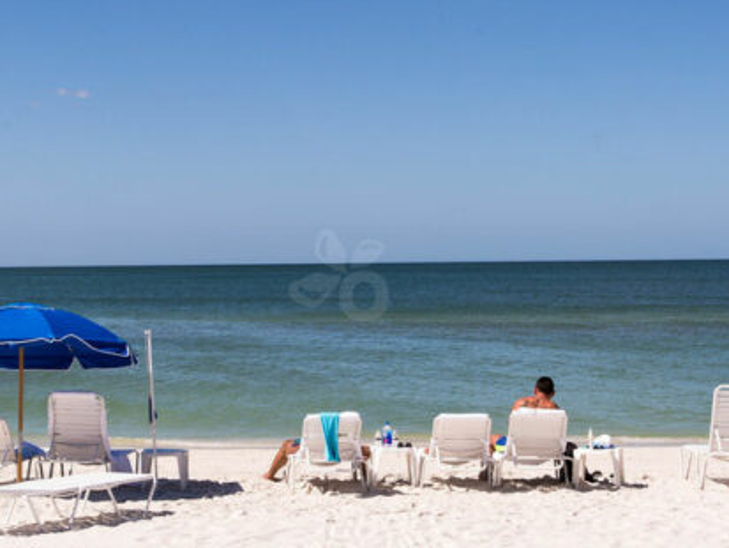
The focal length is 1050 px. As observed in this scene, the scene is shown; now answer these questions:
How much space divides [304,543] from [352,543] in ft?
1.07

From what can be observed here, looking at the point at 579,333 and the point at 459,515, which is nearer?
the point at 459,515

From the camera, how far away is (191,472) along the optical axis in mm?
11297

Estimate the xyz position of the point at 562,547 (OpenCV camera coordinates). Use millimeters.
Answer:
(1314, 1822, 7020)

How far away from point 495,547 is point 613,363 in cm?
2035

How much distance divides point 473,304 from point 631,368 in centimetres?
3489

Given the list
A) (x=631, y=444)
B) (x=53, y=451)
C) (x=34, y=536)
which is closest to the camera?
(x=34, y=536)

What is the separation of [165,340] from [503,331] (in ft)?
41.7

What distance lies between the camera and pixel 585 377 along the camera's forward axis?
910 inches

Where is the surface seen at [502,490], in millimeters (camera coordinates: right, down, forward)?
(1251, 1978, 9593)

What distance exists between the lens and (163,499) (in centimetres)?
910

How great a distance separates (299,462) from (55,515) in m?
3.09

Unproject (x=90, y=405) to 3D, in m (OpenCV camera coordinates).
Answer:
(-2.42, 1.17, 9.22)

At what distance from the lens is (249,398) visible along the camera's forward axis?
19.9 meters

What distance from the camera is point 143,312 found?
191 feet

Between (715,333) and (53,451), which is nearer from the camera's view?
(53,451)

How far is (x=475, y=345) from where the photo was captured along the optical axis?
109ft

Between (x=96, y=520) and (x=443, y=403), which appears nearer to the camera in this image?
(x=96, y=520)

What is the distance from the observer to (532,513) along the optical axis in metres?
8.33

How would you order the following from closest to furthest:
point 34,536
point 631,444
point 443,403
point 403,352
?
point 34,536
point 631,444
point 443,403
point 403,352

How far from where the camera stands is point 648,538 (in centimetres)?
731

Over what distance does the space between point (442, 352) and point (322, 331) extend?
1096 cm

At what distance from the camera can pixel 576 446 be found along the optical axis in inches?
398
